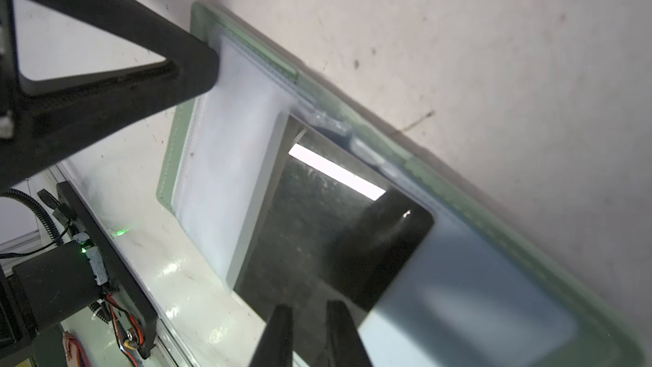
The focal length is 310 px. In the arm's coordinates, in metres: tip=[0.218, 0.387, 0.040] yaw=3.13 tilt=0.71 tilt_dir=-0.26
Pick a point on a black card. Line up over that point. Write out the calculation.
Black card: at (314, 237)
Going straight down, the gripper lands at: (343, 283)
Error right in the picture ≈ -0.013 m
Error up in the picture ≈ 0.012 m
Picture right, in the arm's axes = (cos(yaw), sin(yaw)) = (cos(3.13), sin(3.13)) = (-1.000, 0.012)
Picture up, in the arm's axes = (-sin(yaw), cos(yaw)) = (-0.012, -1.000)
Move = error right × picture right + error up × picture up = -0.013 × (-1.000, 0.012) + 0.012 × (-0.012, -1.000) = (0.013, -0.012) m
New position = tip + move = (0.218, 0.387) + (0.013, -0.012) = (0.231, 0.375) m
Length of the move = √(0.013² + (-0.012)²) = 0.018 m
Lined up already (within 0.02 m)? 0.018 < 0.02, so yes
